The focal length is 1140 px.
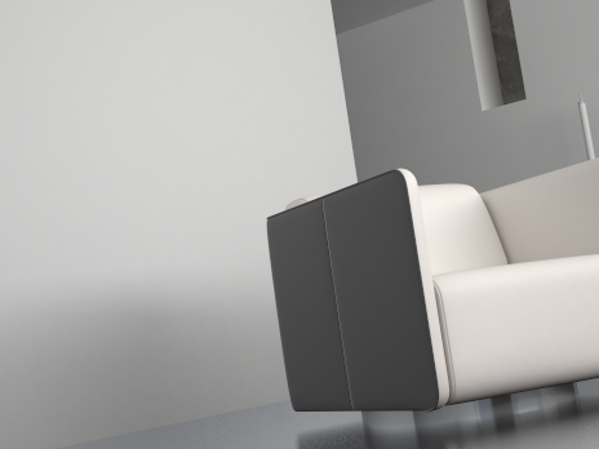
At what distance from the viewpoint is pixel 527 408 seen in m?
3.06

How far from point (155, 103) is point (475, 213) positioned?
5.72 ft

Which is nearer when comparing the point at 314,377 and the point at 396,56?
the point at 314,377

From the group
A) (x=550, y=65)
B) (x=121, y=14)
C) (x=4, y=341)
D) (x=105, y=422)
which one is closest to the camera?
(x=4, y=341)

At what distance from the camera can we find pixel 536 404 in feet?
10.1

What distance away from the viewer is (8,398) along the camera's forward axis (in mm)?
4057

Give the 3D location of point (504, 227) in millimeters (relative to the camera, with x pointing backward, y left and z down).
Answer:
(-3654, -658, 9)

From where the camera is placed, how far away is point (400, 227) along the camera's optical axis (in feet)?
9.43

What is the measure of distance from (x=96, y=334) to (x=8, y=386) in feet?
1.47

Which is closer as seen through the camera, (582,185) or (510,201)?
(582,185)

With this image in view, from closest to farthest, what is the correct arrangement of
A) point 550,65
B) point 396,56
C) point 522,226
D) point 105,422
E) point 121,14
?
point 522,226, point 105,422, point 121,14, point 550,65, point 396,56

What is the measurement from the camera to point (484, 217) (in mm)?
3672

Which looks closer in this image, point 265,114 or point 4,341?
point 4,341

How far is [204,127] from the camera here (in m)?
5.06

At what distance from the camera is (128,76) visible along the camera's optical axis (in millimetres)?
4758

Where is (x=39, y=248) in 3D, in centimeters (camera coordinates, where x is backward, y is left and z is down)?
(-426, 97, 9)

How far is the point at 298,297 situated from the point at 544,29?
385 cm

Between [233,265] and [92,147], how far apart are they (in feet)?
2.90

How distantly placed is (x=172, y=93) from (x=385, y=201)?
7.27 ft

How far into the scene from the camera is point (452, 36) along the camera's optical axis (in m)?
7.12

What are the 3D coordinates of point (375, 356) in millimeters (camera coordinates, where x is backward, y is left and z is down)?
(-3045, -201, 351)

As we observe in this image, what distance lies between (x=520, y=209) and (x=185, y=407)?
1.80m

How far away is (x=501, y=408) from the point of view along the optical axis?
9.97ft
